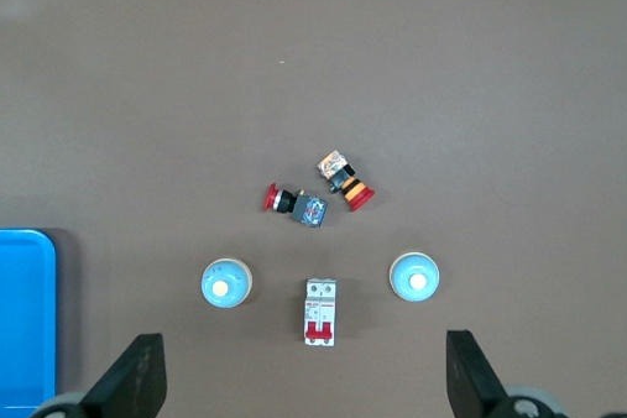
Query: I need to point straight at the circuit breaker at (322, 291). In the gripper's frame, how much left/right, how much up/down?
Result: Left 0.3 cm; down 14.3 cm.
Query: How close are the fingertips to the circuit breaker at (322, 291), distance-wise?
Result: 43.7 cm.
